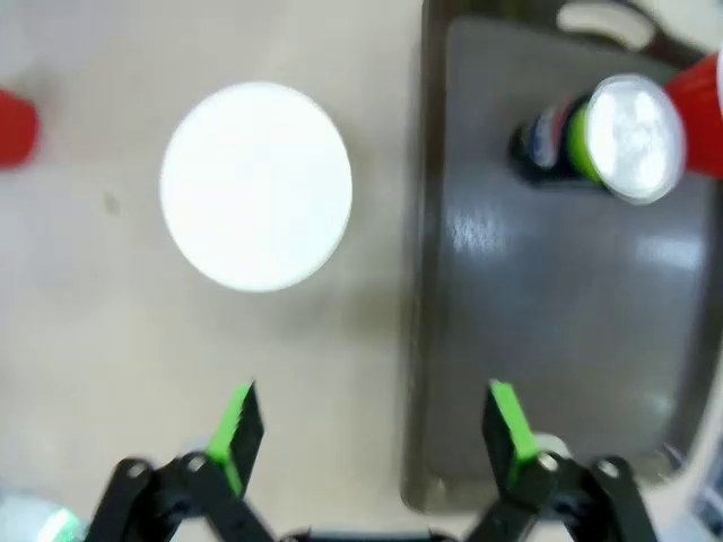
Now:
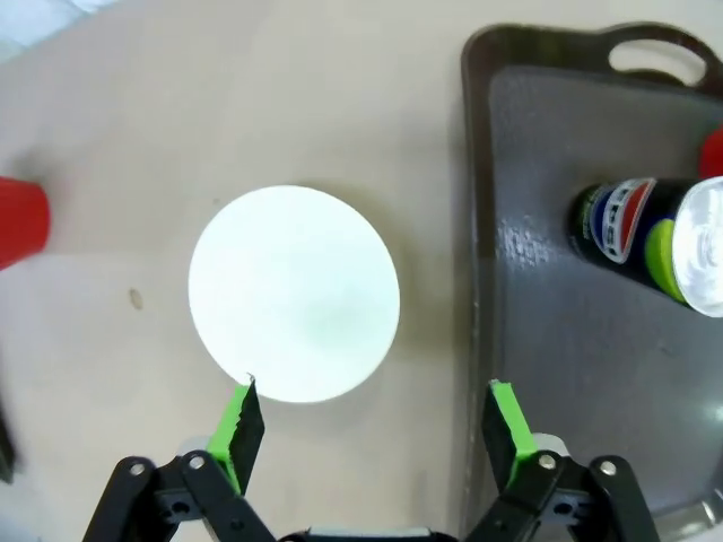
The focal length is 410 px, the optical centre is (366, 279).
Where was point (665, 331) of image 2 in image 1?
[605, 264]
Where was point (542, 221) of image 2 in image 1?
[487, 148]
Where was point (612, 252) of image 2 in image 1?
[541, 158]
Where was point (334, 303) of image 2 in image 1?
[294, 192]
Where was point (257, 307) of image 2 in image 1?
[224, 195]
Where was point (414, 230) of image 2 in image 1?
[370, 147]
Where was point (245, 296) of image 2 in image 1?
[215, 185]
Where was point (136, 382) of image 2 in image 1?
[101, 288]
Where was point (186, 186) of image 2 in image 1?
[172, 102]
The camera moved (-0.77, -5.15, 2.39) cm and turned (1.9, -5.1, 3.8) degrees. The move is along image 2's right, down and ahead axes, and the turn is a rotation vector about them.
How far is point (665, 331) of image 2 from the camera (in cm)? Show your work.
In image 1: (605, 264)
Lens distortion: too large to triangulate
Estimated depth ≈ 23.1 cm
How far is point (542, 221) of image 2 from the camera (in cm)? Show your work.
In image 1: (487, 148)
Lens distortion: too large to triangulate
Estimated depth ≈ 23.0 cm
